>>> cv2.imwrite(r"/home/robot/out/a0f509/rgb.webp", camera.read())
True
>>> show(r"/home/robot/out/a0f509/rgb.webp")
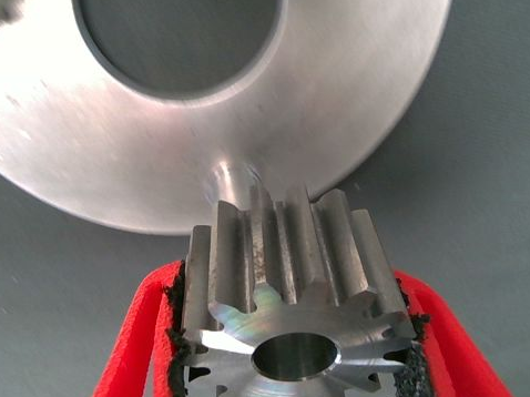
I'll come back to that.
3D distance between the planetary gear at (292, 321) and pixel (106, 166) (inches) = 3
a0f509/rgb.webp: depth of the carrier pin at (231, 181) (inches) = 5
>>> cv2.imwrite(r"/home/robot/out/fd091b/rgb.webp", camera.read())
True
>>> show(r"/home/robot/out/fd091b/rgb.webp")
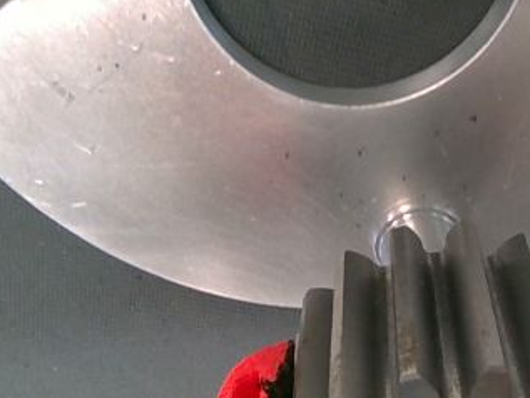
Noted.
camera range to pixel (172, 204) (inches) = 5
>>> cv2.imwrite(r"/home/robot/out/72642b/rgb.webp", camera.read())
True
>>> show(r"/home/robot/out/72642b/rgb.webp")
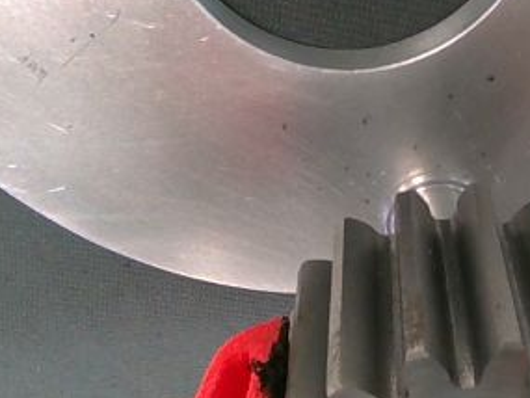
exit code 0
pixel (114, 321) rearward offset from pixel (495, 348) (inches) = 3
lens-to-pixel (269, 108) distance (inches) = 4
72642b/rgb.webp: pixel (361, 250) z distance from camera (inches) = 3
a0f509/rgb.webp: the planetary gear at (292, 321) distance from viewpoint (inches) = 3
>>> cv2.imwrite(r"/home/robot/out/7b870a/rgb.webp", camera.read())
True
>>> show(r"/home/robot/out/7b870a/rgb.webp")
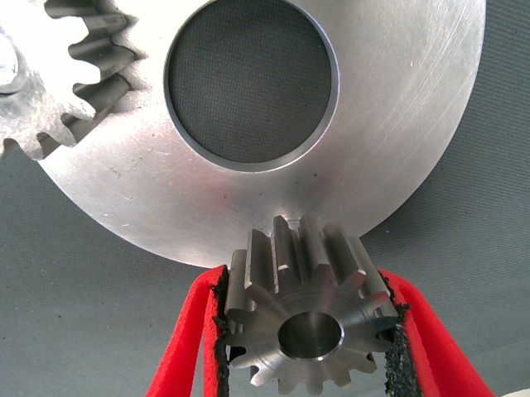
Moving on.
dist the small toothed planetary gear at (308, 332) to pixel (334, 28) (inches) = 3
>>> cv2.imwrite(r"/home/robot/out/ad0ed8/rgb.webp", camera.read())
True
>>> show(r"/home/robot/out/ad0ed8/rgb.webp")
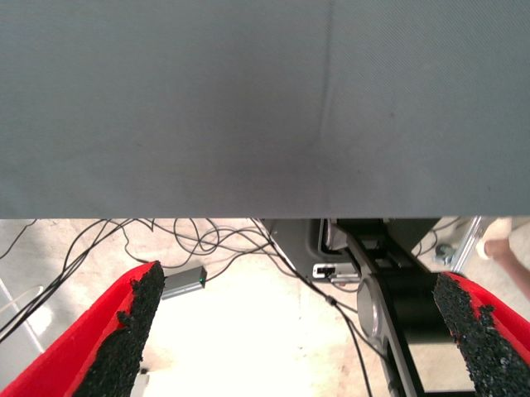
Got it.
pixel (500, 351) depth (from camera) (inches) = 3
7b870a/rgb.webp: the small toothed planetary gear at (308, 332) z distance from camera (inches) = 3
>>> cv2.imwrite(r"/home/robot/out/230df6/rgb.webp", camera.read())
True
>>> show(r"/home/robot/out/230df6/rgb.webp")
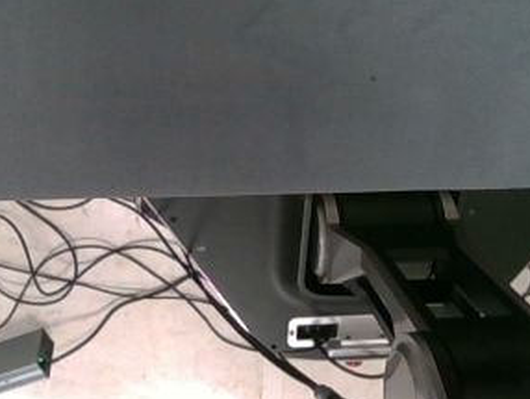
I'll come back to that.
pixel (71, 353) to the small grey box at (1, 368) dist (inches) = 5
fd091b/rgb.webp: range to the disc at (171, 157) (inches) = 4
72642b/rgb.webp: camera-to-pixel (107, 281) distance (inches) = 5
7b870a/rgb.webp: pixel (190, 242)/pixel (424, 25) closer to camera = pixel (424, 25)
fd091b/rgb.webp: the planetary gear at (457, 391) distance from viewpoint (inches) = 3
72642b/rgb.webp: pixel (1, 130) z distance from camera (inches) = 4
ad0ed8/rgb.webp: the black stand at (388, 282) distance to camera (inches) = 22
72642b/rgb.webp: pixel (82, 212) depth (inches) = 5
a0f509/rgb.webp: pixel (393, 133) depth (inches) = 5
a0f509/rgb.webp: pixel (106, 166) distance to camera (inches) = 5
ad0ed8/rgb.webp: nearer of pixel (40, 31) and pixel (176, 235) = pixel (40, 31)
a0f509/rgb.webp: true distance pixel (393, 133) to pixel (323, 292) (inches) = 3
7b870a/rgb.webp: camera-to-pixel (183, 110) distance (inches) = 4
